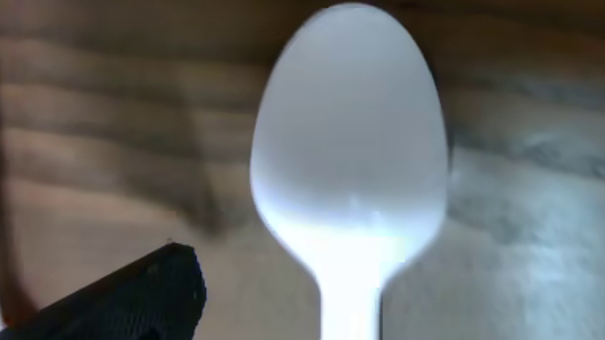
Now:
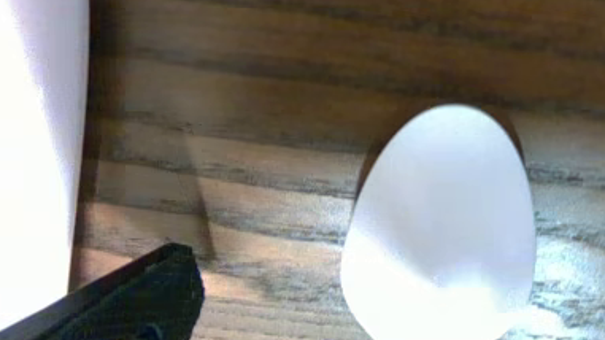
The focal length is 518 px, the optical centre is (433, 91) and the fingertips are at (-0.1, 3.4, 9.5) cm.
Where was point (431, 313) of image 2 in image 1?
[351, 228]
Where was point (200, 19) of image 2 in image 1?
out of view
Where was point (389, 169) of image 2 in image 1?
[286, 82]
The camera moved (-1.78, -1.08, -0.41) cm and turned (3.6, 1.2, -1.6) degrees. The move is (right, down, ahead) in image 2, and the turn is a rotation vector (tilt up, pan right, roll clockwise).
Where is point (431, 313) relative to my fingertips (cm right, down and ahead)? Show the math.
In image 1: (351, 228)
Lens distortion: small
Without the rotation = (351, 228) rotated by (-3.6, -1.2, 1.6) degrees = (334, 261)
Shift in x = 334 - 431 = -97 px
Pixels from centre = 334 - 433 = -99 px
Depth = (focal length * move right - pixels from centre * move ahead) / shift = (518 * (-1.78) - (-99) * (-0.41)) / (-97) = (-922.04 - 40.59) / (-97) = -962.63 / (-97) = 9.9 cm
Right of the camera = (x - centre x) * depth / focal length = (431 - 433) * 9.9 / 518 = 0.0 cm
Down from the camera = (y - centre y) * depth / focal length = (313 - 91) * 9.9 / 518 = 4.2 cm
Offset = (right, down, depth) - fingertips = (0.0, 4.2, 9.9) - (-0.1, 3.4, 9.5) = (0.1, 0.8, 0.4) cm
Between the fingers? yes
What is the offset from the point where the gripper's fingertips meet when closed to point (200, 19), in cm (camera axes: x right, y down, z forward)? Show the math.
In image 1: out of view, so can't triangulate
Depth ≈ 8.3 cm
Right of the camera = (x - centre x) * depth / focal length = (200 - 433) * 8.3 / 518 = -3.7 cm
Down from the camera = (y - centre y) * depth / focal length = (19 - 91) * 8.3 / 518 = -1.2 cm
Offset = (right, down, depth) - fingertips = (-3.7, -1.2, 8.3) - (-0.1, 3.4, 9.5) = (-3.6, -4.6, -1.2) cm
Between the fingers? no
